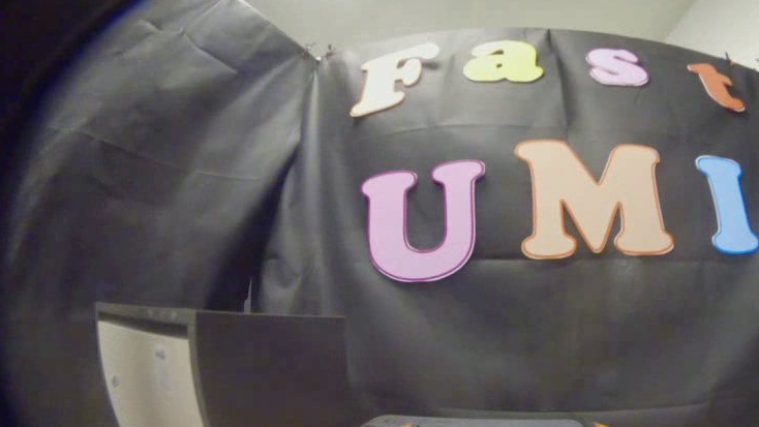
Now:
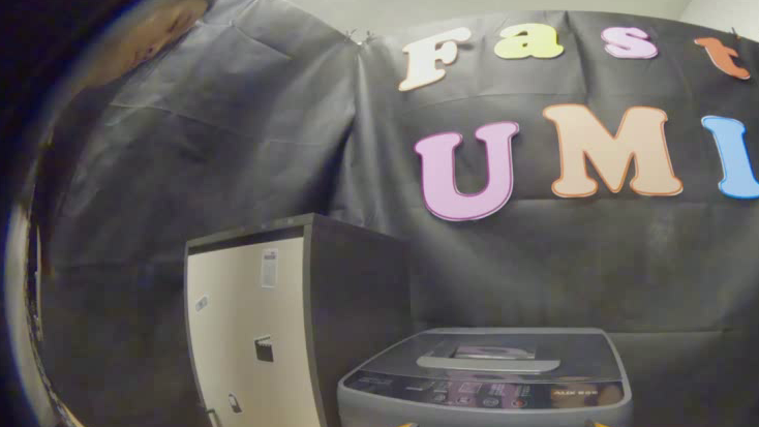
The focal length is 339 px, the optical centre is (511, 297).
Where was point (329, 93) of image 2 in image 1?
[274, 116]
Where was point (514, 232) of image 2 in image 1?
[475, 297]
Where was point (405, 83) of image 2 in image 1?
[359, 107]
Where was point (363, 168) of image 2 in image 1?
[303, 209]
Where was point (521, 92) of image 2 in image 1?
[491, 123]
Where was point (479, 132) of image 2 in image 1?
[437, 173]
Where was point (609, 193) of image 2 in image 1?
[589, 253]
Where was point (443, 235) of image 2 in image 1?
[391, 297]
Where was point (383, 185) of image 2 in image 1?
[324, 231]
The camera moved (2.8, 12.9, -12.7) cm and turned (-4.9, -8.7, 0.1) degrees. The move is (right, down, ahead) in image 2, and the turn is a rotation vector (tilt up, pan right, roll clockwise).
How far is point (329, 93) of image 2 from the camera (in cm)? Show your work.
Match in image 1: (274, 116)
Lens distortion: too large to triangulate
Depth by eye ≈ 77.9 cm
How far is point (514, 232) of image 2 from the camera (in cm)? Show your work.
Match in image 1: (475, 297)
Lens distortion: too large to triangulate
Depth by eye ≈ 84.7 cm
